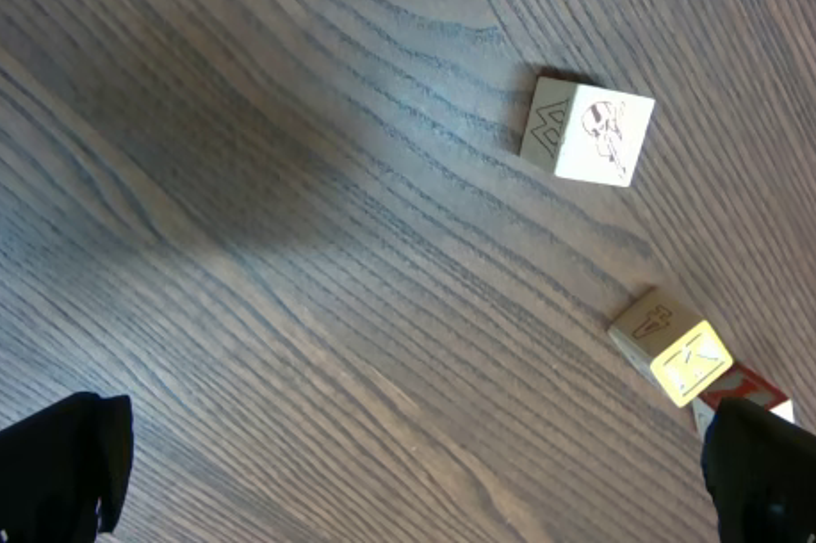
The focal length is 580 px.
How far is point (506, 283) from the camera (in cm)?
23.5
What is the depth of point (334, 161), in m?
0.202
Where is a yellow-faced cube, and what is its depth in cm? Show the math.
Location: (665, 337)
Endpoints: (640, 371), (701, 319)
Size in pixels = √((701 - 640)² + (371 - 319)²) = 80 px
Real size ≈ 3.1 cm
Depth = focal length × real size / size in pixels = 580 × 3.1 / 80 = 22.5 cm
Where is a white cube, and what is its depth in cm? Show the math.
Location: (590, 121)
Endpoints: (528, 121), (641, 145)
Size in pixels = √((641 - 528)² + (145 - 121)²) = 116 px
Real size ≈ 3.8 cm
Depth = focal length × real size / size in pixels = 580 × 3.8 / 116 = 19.0 cm
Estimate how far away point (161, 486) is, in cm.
22.8
